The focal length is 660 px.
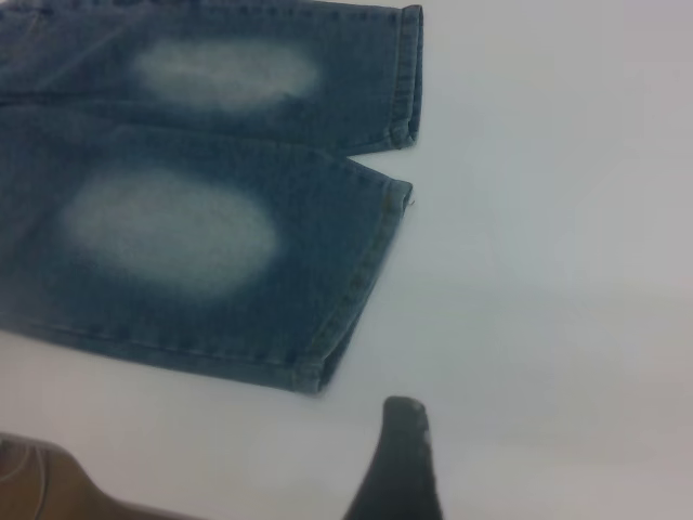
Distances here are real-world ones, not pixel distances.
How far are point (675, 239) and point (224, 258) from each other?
1.048 ft

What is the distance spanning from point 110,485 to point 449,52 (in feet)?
1.43

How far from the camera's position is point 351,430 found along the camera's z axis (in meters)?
0.41

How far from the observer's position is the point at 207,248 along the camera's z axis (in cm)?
49.4

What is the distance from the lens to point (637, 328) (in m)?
0.43

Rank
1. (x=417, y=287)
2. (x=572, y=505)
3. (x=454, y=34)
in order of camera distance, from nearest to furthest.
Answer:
1. (x=572, y=505)
2. (x=417, y=287)
3. (x=454, y=34)

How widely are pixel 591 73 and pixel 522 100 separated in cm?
6.5

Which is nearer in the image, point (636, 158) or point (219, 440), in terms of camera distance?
point (219, 440)

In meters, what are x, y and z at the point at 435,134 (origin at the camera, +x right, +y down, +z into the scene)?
(0.077, -0.106, 0.533)

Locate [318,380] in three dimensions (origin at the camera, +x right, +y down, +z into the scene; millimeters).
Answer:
(-14, 75, 428)

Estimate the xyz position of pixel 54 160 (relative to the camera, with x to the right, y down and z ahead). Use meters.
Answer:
(-0.236, -0.087, 0.550)

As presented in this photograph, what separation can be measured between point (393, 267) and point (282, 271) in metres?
0.08

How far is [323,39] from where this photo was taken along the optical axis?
604 millimetres

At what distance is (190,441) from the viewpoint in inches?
16.36

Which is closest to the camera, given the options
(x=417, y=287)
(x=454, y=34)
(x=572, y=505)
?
(x=572, y=505)

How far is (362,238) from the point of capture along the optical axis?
1.592 ft

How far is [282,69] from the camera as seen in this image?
1.924ft

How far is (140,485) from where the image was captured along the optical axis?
403mm

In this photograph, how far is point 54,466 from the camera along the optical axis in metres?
0.42

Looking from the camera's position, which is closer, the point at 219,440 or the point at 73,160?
the point at 219,440

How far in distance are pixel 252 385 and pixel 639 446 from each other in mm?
238

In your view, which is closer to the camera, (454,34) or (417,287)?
(417,287)

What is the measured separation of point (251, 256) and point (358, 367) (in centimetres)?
12.1
